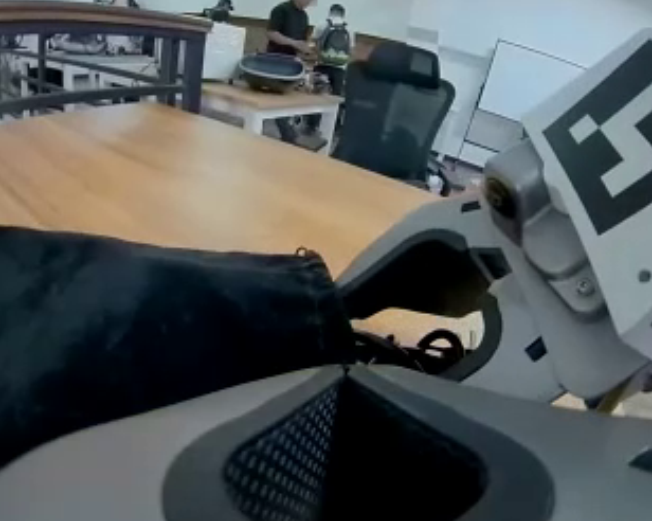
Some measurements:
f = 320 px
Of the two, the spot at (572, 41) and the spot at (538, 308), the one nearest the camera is the spot at (538, 308).
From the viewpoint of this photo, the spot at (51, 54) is 56 in away.
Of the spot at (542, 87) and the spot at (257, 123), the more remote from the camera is the spot at (542, 87).
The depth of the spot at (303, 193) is 17 in.
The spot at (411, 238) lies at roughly 6 in from the camera.
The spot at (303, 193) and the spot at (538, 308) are 14 in apart.
